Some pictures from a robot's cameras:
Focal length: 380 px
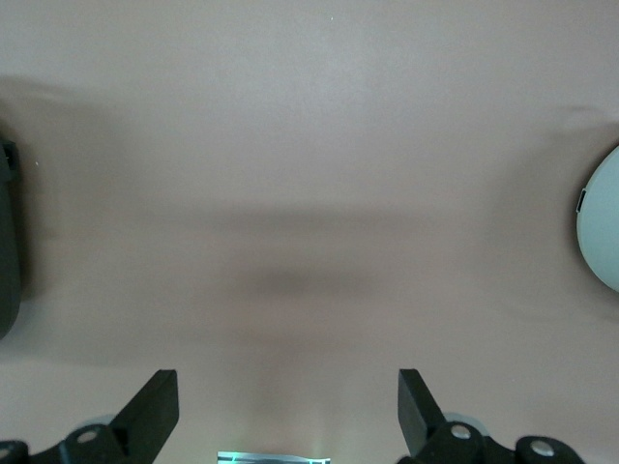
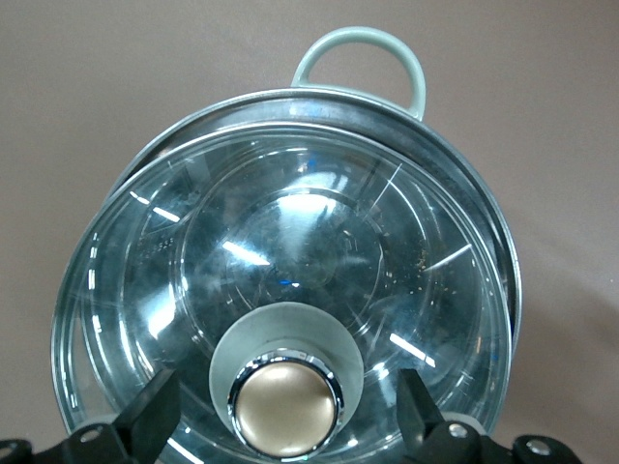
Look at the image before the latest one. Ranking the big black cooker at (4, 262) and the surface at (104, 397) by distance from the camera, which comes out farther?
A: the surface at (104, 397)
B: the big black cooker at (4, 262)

A

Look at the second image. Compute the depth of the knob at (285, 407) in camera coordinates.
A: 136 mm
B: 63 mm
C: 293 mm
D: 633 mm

A

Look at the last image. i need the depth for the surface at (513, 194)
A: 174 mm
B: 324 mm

B

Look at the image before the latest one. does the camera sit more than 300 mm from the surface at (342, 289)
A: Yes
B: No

A

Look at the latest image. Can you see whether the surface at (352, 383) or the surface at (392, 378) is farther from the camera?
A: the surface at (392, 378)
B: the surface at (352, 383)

A

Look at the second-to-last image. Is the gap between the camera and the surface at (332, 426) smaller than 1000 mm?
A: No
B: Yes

B

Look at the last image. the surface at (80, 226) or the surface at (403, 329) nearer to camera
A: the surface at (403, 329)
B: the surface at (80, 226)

A

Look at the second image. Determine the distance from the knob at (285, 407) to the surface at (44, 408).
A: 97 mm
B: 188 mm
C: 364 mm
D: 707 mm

C

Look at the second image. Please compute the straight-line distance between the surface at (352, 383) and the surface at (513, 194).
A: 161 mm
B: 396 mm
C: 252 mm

C

